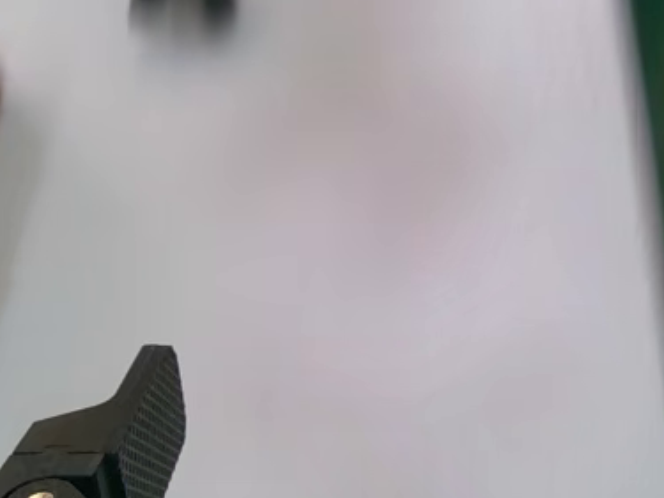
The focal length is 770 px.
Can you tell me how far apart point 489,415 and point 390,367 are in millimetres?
52

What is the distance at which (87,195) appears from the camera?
44.6 centimetres

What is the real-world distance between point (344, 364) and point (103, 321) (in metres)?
0.129

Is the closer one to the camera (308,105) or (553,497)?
(553,497)

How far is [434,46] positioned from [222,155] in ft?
0.467

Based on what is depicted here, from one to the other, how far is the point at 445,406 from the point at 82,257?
8.34 inches

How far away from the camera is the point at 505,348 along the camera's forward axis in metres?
0.364

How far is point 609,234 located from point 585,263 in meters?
0.021

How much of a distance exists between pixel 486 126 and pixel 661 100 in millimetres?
1030

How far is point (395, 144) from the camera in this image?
43.6 cm

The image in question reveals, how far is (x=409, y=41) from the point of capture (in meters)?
0.474

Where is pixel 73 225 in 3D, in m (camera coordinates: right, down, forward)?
(-0.142, -0.012, 0.436)

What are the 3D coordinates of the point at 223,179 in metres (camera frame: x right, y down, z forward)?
(-0.059, -0.038, 0.438)

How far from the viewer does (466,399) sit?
354 mm

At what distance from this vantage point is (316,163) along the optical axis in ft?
1.429

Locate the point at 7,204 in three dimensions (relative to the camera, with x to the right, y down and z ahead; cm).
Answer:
(-18.4, -2.4, 45.1)

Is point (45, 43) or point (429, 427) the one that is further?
point (45, 43)

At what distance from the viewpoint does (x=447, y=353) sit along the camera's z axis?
36.7cm

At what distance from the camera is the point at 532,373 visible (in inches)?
14.02

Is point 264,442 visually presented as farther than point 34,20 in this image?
No

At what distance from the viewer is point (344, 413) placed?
0.359 meters
